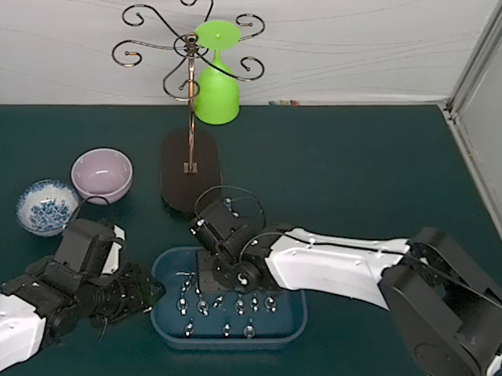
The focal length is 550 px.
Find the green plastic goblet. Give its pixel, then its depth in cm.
(217, 89), 94.7 cm
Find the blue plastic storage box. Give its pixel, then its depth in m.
(188, 314), 0.912 m
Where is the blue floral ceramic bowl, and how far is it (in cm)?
(48, 207), 105.3 cm
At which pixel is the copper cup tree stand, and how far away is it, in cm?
(192, 156), 107.8 cm
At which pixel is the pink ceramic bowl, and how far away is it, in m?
(100, 175), 1.070 m
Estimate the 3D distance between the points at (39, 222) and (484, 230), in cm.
84.0
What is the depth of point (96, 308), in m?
0.73
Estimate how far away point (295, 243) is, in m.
0.66
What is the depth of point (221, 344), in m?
0.87
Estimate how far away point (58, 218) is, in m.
1.04
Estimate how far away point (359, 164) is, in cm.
113.6
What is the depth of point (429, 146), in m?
1.16
